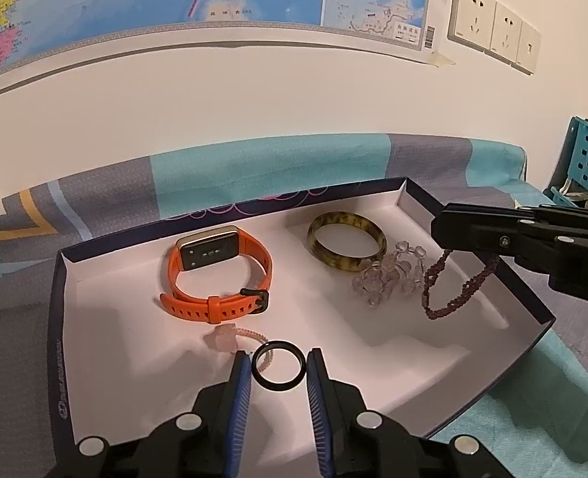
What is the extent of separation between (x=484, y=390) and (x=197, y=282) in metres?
0.18

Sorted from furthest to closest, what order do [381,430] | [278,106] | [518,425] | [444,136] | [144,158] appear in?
[444,136] > [278,106] > [144,158] > [518,425] > [381,430]

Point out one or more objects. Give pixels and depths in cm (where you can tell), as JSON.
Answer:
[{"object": "white box tray", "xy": [106, 359], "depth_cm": 15.0}, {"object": "orange watch", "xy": [217, 280], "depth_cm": 20.7}, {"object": "mottled bangle", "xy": [347, 248]}, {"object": "black ring", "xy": [277, 370]}, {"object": "pink ring", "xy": [230, 340]}, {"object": "dark red bead bracelet", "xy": [454, 290]}]

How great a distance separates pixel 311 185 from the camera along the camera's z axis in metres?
0.33

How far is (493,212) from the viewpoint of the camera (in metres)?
0.14

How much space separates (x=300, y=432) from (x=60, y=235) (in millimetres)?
255

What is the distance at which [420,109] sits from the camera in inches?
14.27

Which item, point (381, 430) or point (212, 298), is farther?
point (212, 298)

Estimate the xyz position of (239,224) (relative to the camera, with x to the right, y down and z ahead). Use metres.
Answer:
(-0.040, -0.011, 0.235)

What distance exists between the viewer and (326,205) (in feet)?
0.87

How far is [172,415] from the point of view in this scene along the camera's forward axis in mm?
133

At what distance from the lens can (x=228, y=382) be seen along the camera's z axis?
9.2 centimetres

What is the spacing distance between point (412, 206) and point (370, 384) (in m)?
0.19

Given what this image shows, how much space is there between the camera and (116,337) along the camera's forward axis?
16.2 cm

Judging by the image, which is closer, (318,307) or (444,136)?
(318,307)

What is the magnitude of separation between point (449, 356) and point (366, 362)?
59mm

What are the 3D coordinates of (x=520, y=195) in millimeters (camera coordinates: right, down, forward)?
(337, -75, 393)

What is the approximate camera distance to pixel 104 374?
143 millimetres
